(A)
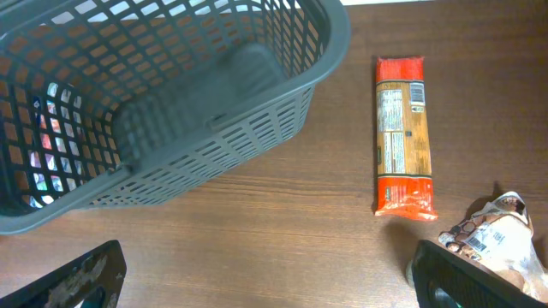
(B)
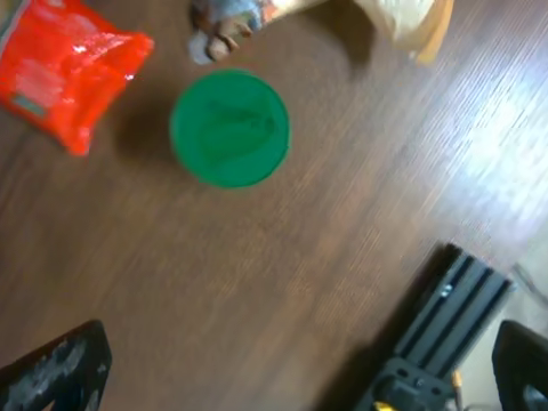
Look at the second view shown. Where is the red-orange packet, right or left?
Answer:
left
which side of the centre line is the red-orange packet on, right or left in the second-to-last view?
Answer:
right
